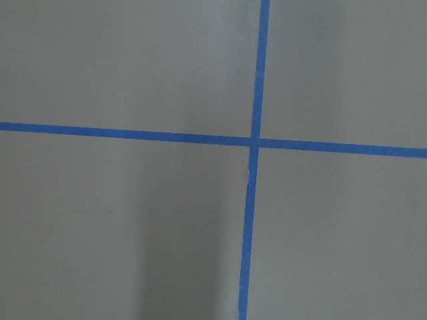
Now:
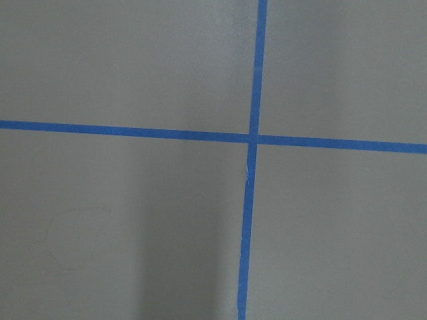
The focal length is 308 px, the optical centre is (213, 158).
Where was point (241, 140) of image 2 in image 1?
[243, 143]
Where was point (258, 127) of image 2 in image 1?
[259, 130]
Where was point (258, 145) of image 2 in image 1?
[259, 149]
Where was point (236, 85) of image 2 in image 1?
[238, 89]
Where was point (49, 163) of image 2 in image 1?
[52, 165]
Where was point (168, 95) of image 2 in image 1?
[171, 99]
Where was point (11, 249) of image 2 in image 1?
[14, 250]
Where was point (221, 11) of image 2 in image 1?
[223, 16]
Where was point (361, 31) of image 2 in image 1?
[362, 36]
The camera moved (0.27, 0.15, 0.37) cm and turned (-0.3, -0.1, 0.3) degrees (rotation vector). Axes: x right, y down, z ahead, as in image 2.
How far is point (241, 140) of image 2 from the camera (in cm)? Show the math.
In image 1: (243, 143)
Lens distortion: small
With the camera's turn undone = (243, 143) rotated by (0.3, 0.1, -0.3) degrees = (243, 141)
Shift in x = 243 - 241 = 2 px, too small to triangulate
Estimated depth ≈ 34.3 cm
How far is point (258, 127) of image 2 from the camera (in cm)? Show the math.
In image 1: (259, 130)
Lens distortion: small
With the camera's turn undone = (259, 130) rotated by (0.3, 0.1, -0.3) degrees = (259, 128)
Shift in x = 259 - 258 = 1 px, too small to triangulate
Estimated depth ≈ 34.2 cm
